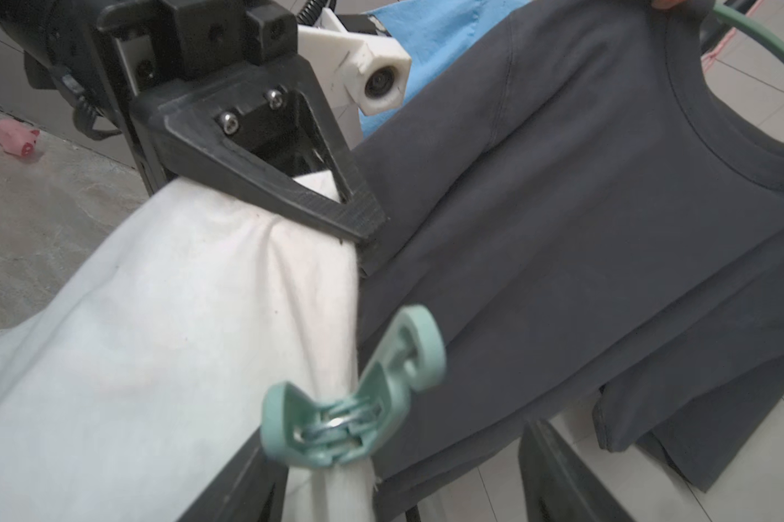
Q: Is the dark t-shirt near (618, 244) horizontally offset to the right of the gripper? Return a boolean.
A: True
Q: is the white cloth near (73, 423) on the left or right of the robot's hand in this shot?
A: Left.
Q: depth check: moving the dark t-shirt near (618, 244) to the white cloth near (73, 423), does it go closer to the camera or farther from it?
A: Closer.
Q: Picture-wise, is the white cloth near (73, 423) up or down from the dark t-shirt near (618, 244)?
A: Down.
